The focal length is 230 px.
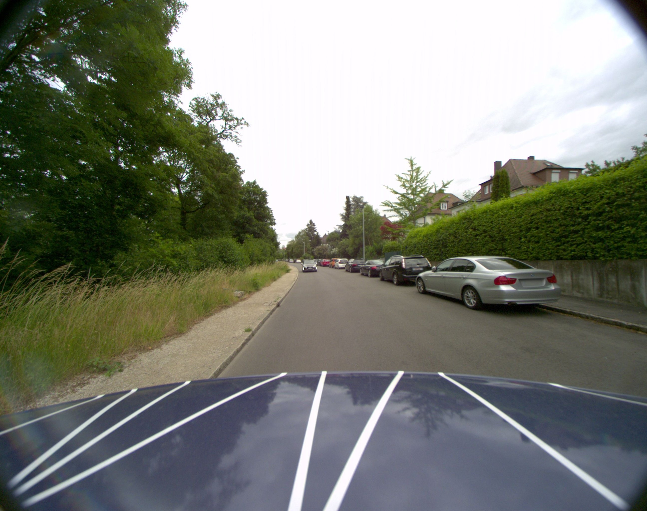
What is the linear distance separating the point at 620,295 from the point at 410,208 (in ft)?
92.2

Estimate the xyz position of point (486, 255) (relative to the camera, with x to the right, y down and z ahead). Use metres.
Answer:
(7.06, -0.13, 9.91)

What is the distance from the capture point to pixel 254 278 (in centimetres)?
1138

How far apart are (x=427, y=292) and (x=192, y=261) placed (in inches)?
377

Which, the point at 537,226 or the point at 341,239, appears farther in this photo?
the point at 341,239

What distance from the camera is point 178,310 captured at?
210 inches

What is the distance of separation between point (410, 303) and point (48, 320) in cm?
834

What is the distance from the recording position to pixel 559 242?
22.8 feet

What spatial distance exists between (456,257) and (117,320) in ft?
44.2

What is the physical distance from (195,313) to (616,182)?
36.9 feet

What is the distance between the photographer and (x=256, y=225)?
25663mm

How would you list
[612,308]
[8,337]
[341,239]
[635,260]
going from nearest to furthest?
[8,337]
[635,260]
[612,308]
[341,239]

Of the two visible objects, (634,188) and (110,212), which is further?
(110,212)

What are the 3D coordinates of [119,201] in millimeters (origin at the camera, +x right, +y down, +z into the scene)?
(-7602, -2106, 8435)

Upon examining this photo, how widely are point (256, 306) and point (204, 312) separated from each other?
88.8 inches

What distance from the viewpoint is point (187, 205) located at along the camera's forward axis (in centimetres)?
1580

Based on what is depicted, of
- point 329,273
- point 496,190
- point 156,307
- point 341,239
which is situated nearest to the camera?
point 156,307

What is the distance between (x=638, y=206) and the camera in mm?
5451

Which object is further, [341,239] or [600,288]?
[341,239]

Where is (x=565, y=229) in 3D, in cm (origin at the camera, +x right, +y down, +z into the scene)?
(722, -87, 683)

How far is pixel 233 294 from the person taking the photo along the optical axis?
7736 mm

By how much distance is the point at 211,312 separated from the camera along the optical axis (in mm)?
6130

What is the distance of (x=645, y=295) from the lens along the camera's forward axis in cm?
510
